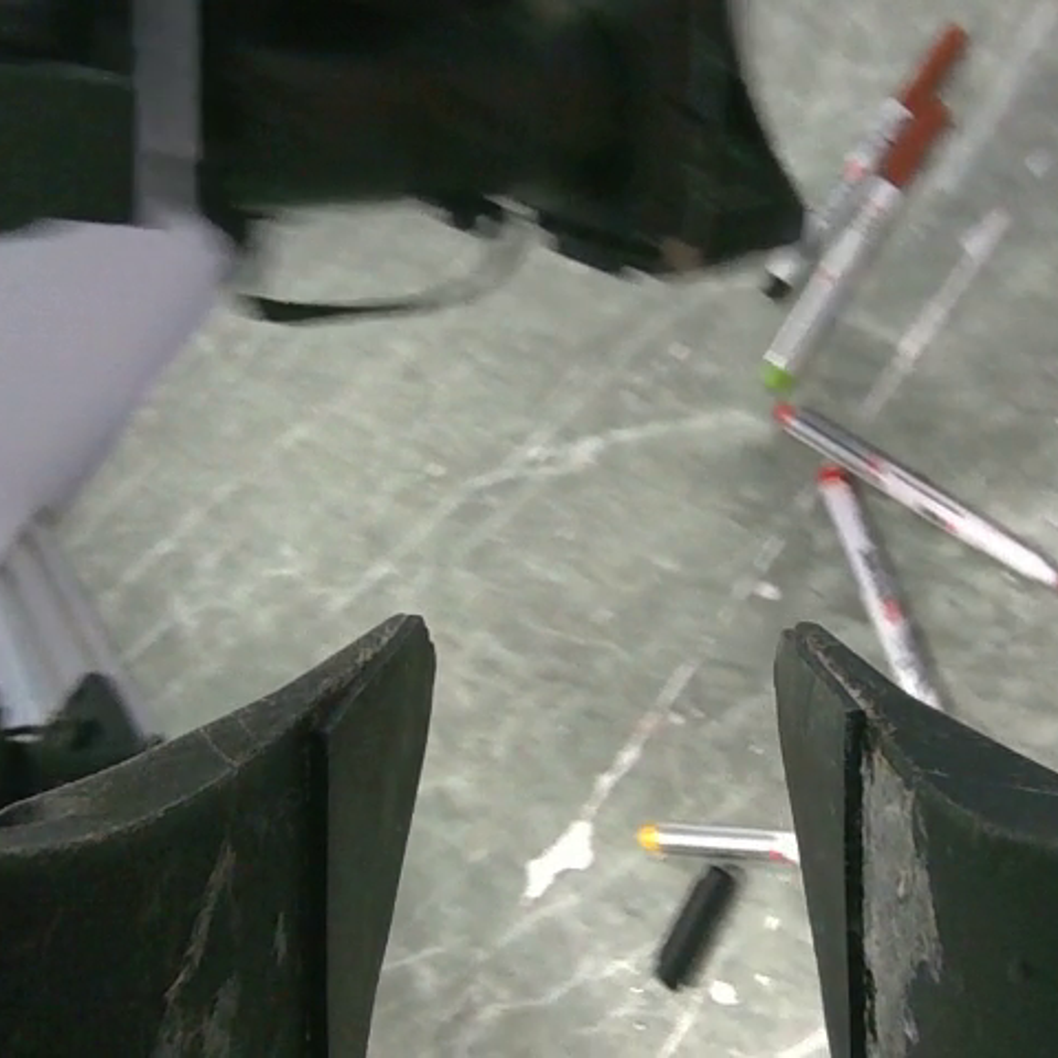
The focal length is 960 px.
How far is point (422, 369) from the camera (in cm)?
53.1
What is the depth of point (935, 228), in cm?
39.0
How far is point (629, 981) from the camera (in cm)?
33.8
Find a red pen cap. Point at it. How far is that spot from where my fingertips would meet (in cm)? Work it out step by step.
Where the fingertips would meet: pixel (604, 645), depth: about 14.9 cm
Red pen cap: pixel (924, 131), depth: about 40.8 cm
Forward = object depth - fingertip depth = 40.8 - 14.9 = 25.9 cm
Right of the fingertips: about 12.7 cm
Down from the fingertips: about -18.7 cm
Straight-line distance = sqrt(forward^2 + right^2 + down^2) = sqrt(25.9^2 + 12.7^2 + (-18.7)^2) = 34.4 cm
